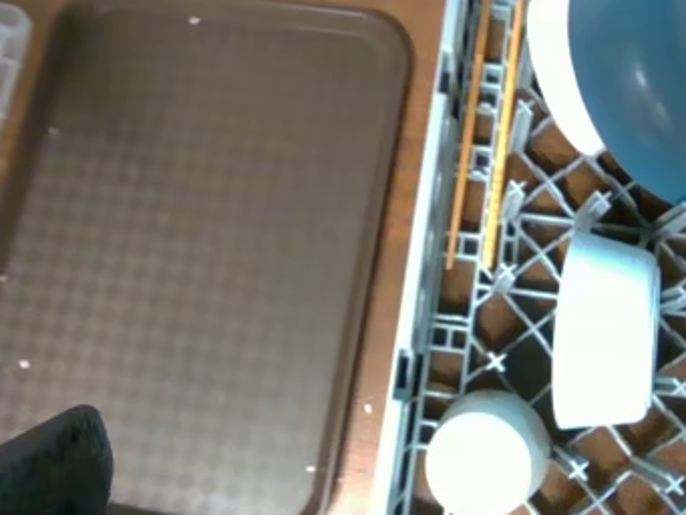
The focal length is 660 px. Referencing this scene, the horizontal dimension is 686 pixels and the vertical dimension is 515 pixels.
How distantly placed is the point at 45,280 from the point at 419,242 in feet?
1.019

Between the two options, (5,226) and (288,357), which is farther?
(5,226)

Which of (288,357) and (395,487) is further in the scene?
(288,357)

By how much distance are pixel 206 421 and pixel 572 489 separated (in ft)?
0.863

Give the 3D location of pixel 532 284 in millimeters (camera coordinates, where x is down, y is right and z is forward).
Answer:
(20, 137, 462)

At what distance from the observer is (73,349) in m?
0.521

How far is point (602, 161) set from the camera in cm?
46.5

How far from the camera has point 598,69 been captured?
1.168ft

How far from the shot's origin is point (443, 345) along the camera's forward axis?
1.525 ft

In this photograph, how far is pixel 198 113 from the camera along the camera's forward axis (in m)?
0.536

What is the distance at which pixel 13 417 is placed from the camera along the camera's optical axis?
520 millimetres

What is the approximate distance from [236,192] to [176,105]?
9.1 centimetres

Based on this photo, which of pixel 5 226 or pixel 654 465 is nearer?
pixel 654 465

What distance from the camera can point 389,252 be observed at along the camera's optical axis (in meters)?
0.488

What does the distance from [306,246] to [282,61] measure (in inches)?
6.10

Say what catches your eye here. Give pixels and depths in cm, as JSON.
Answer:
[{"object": "white cup", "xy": [485, 461], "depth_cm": 36.0}, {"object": "cream bowl", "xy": [558, 73], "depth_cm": 37.5}, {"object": "light blue bowl", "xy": [606, 334], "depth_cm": 34.0}]

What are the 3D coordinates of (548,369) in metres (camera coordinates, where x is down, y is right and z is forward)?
(0.079, 0.145, 0.452)

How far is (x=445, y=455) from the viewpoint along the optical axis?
368 mm
